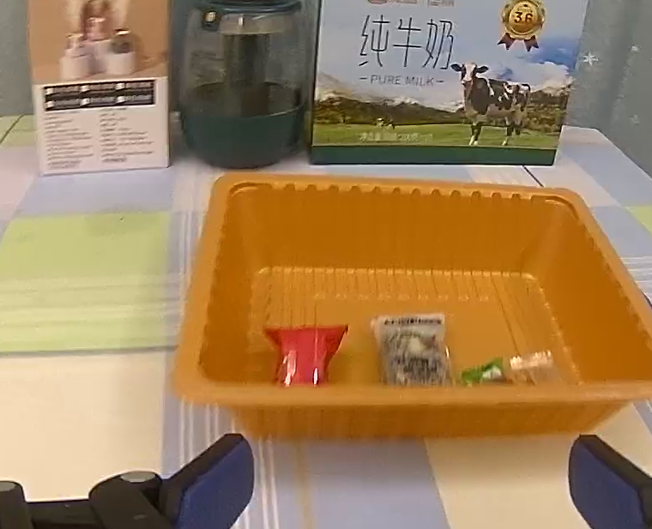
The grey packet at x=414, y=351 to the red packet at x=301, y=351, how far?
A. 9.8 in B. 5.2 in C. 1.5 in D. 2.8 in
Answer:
D
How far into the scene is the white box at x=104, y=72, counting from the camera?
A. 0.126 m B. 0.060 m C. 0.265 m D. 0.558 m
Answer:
D
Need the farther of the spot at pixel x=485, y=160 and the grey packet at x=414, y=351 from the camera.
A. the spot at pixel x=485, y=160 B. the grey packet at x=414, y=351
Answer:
A
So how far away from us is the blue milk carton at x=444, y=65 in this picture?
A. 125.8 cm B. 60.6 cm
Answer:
B
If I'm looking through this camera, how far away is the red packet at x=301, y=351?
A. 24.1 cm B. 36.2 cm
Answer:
B
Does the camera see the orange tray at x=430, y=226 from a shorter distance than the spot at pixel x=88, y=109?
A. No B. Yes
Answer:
B
